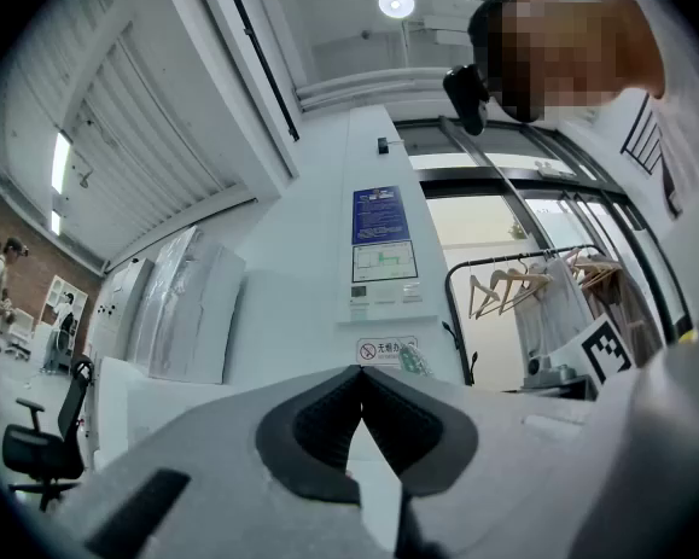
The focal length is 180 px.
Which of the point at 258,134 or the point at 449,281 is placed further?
the point at 258,134

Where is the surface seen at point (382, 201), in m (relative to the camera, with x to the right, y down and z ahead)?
(0.195, -0.478, 1.043)

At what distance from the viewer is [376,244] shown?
90.2cm

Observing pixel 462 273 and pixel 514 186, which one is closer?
pixel 462 273

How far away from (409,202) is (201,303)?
1.20 metres

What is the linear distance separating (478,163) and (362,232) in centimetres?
188.9

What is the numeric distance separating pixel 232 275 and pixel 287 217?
0.56 m

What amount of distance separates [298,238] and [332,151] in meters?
1.12

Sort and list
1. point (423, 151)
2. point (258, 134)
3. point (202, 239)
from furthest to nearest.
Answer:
point (423, 151), point (258, 134), point (202, 239)

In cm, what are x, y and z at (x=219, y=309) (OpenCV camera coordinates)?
(-63.4, 14.7, 78.3)

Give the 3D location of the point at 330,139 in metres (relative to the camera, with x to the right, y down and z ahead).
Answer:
(-0.233, -1.578, 1.752)

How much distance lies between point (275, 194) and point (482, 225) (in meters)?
1.67

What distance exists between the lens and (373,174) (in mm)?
1206

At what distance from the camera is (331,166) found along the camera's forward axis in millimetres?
1432

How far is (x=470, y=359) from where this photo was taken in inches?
23.88

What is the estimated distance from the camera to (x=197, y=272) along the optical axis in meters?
0.69

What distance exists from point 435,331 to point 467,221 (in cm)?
107.7

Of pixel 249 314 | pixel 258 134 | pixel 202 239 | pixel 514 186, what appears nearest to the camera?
pixel 202 239

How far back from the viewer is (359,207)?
3.489 feet

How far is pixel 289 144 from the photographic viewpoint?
127.9 centimetres

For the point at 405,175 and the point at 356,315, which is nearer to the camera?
the point at 356,315

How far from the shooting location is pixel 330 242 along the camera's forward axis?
3.347ft

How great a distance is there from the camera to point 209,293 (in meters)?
0.74
